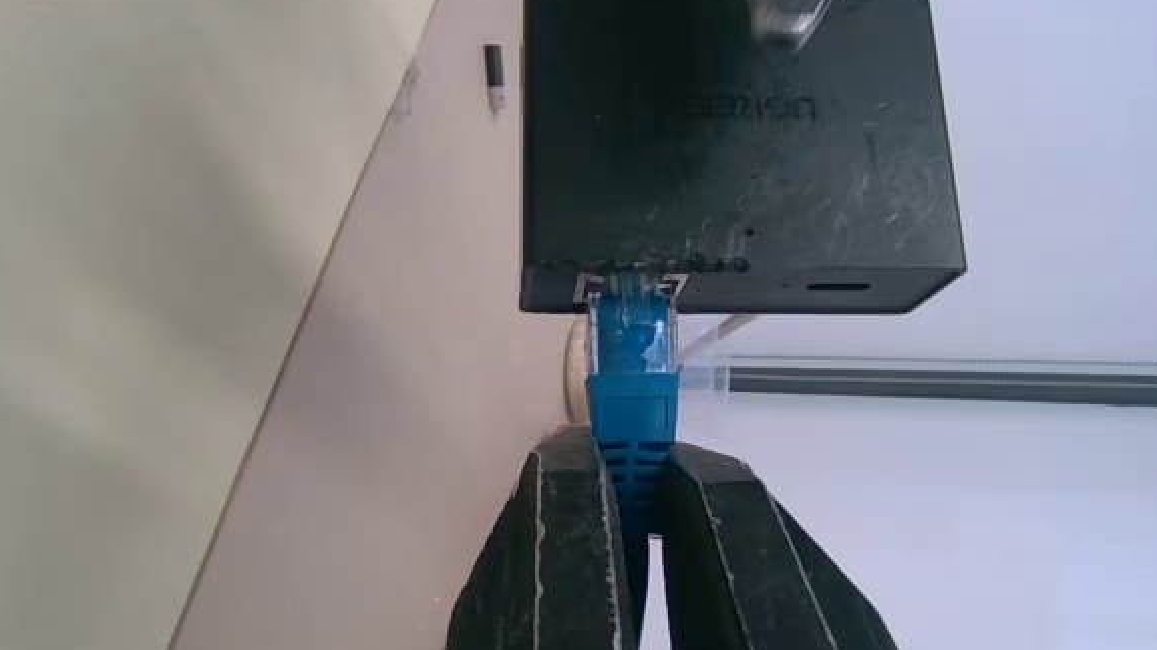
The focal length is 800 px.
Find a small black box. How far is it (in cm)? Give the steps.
Position in the image: (781, 176)
Opposite edges: (525, 135), (946, 140)
Apparent size = √((946 - 525)² + (140 - 135)²) = 421 px
Actual size ≈ 5.4 cm
Depth = focal length × actual size / apparent size = 800 × 5.4 / 421 = 10.3 cm
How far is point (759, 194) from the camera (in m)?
0.098
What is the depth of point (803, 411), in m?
0.801
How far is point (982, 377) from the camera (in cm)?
78.4
